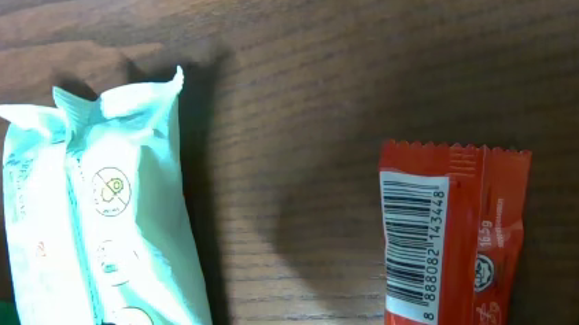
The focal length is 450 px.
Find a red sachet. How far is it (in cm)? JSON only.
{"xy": [453, 185], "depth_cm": 9.8}
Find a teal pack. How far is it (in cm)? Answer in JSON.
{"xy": [100, 237], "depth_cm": 11.7}
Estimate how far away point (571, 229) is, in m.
0.096
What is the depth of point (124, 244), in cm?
11.5
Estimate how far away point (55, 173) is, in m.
0.125
